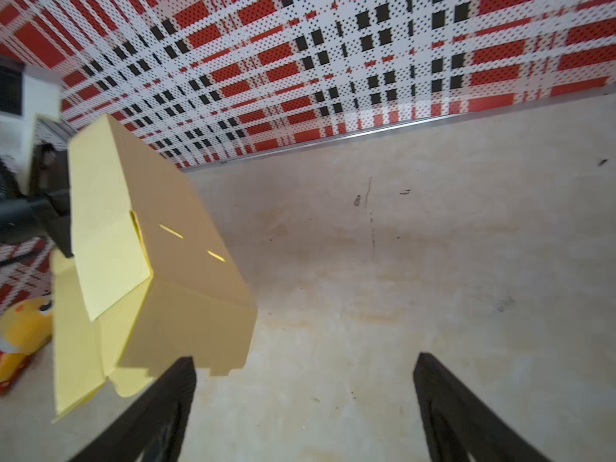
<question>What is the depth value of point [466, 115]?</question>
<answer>47.5cm</answer>
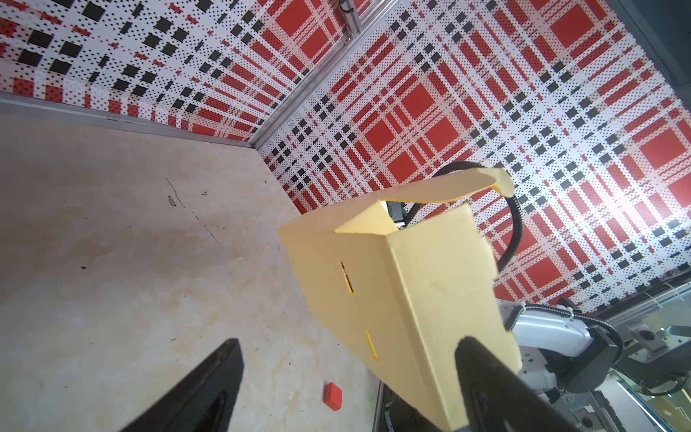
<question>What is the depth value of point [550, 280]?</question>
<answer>72.1cm</answer>
